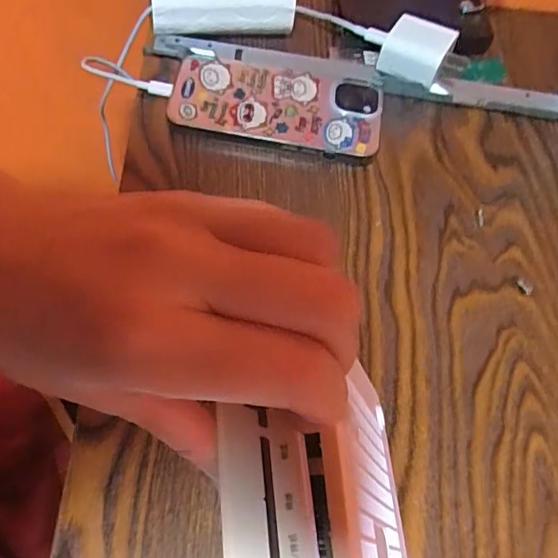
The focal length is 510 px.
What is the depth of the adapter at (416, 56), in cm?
36.2
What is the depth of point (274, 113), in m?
0.34
